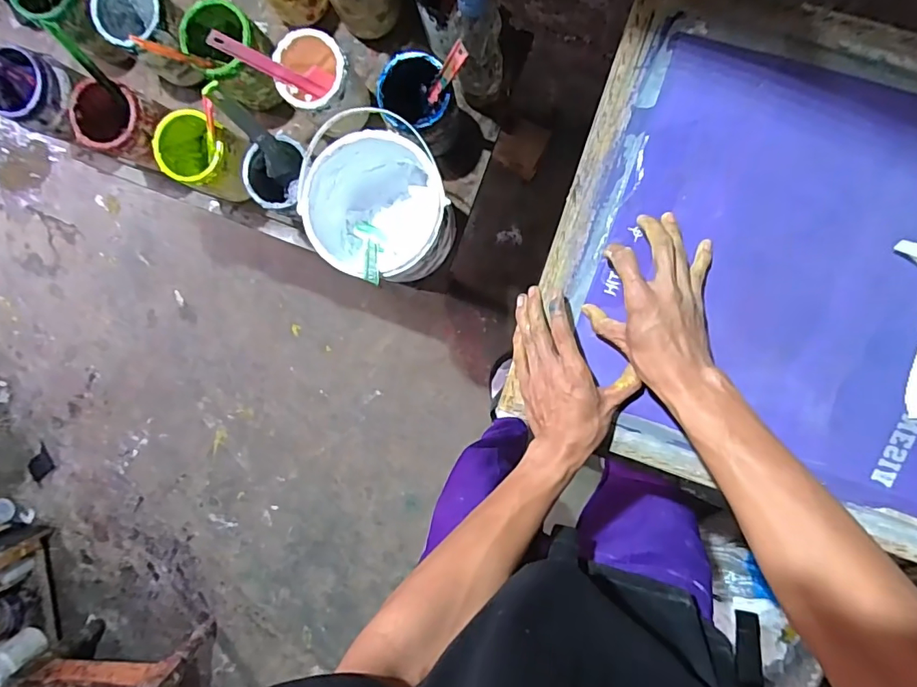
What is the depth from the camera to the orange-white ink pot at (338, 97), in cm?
73.8
